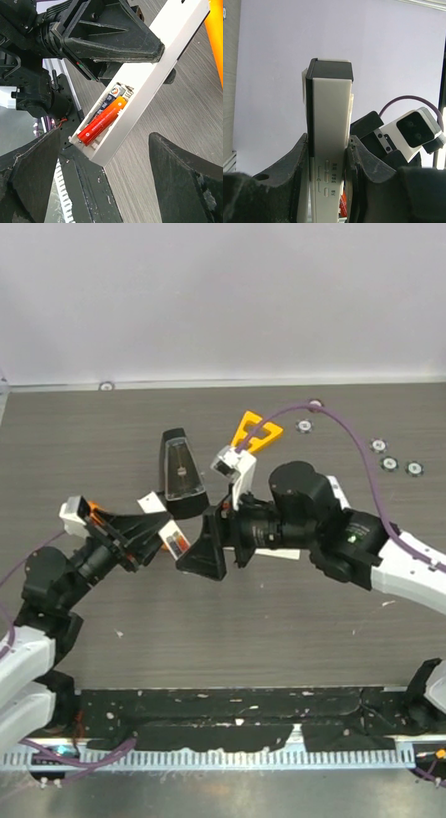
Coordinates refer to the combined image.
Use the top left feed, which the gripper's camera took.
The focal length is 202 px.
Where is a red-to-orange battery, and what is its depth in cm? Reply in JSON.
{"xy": [102, 120], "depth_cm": 13.8}
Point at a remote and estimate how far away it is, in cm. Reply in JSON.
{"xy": [151, 74], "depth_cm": 14.2}
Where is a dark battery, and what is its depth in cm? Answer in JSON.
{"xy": [110, 98], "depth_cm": 15.1}
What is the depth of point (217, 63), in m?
0.33
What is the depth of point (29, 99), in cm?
38.0
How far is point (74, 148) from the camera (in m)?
0.46
